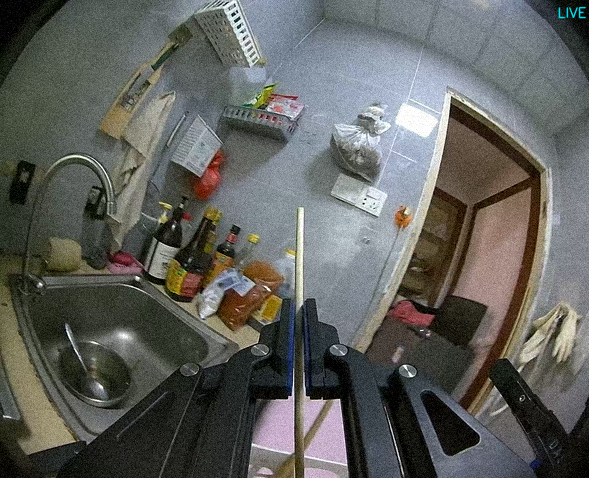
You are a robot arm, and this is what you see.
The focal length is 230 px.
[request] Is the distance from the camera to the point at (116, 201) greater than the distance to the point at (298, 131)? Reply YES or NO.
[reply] NO
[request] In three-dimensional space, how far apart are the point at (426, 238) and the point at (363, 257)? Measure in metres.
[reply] Estimated: 1.573 m.
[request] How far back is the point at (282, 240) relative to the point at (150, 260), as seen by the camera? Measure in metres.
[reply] About 0.180 m.
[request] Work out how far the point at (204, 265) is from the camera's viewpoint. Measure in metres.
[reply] The camera is 0.593 m from the point at (204, 265).
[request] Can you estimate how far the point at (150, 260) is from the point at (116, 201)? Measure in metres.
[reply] That's roughly 0.198 m.
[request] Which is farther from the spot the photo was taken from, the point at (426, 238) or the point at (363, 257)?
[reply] The point at (426, 238) is the farther one.
